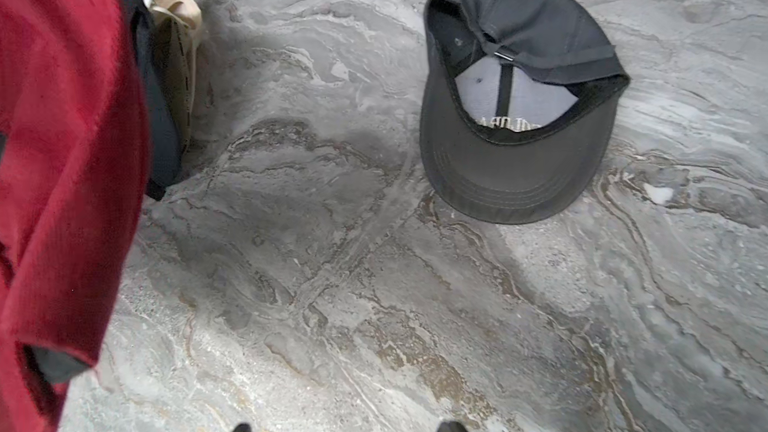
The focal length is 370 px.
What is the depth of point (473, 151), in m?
0.35
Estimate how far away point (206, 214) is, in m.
0.42
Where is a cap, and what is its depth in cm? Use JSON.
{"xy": [527, 82], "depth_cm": 38.1}
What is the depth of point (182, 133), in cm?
44.1
